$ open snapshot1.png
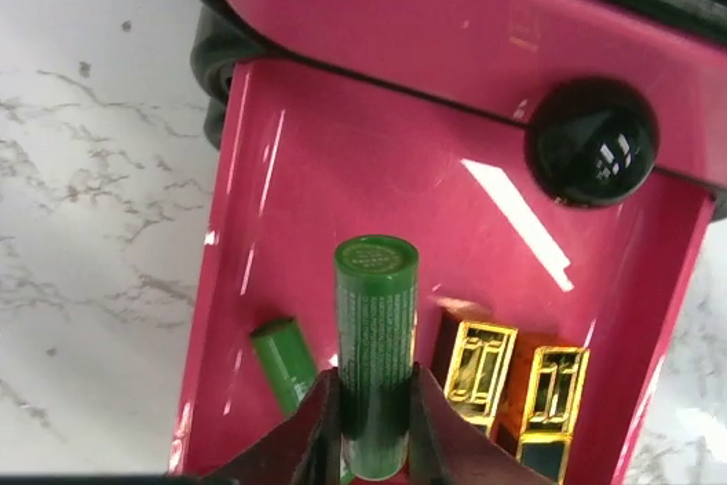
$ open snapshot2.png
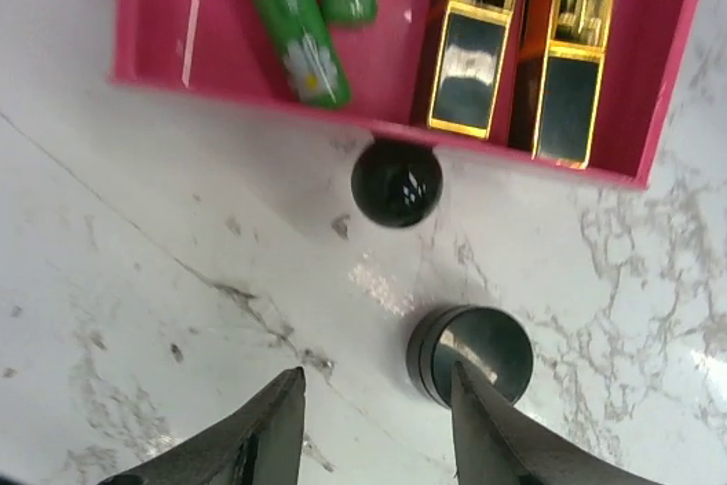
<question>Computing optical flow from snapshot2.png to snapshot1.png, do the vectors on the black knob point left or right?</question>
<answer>right</answer>
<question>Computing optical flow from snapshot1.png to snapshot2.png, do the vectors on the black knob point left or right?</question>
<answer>left</answer>
